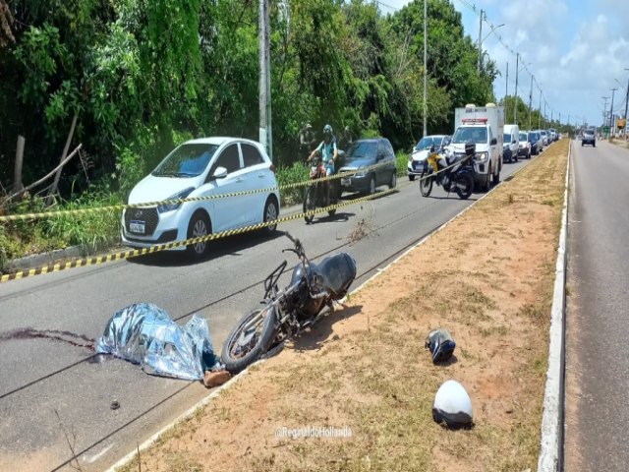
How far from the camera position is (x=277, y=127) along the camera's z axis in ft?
59.8

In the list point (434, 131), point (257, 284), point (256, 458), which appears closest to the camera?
point (256, 458)

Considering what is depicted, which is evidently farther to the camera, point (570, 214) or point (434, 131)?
point (434, 131)

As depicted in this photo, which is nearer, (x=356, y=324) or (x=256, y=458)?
(x=256, y=458)

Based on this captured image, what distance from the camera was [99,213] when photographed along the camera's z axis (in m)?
10.4

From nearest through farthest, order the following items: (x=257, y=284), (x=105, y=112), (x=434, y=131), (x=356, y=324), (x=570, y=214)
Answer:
1. (x=356, y=324)
2. (x=257, y=284)
3. (x=105, y=112)
4. (x=570, y=214)
5. (x=434, y=131)

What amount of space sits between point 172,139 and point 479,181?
10690 mm

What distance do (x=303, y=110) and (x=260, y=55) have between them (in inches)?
171

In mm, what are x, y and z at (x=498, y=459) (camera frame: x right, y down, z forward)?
(1127, 1368, 3494)

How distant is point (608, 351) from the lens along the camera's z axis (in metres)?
5.53

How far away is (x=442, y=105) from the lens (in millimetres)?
38969

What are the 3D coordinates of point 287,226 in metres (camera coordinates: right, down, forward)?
(-0.60, -0.21, 12.72)

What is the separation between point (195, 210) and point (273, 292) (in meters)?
3.99

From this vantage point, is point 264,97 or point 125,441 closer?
point 125,441

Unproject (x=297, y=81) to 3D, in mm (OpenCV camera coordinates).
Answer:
(-596, -5361, 19781)

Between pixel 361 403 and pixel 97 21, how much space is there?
11455 mm

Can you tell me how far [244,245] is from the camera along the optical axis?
34.1 ft

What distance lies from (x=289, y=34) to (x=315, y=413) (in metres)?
17.2

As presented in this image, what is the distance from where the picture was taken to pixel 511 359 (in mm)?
5027

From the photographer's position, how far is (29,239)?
9.49 m

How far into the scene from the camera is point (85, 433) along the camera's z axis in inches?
156

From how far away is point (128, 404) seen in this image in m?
4.36

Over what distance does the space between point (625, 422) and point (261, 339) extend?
2.87m
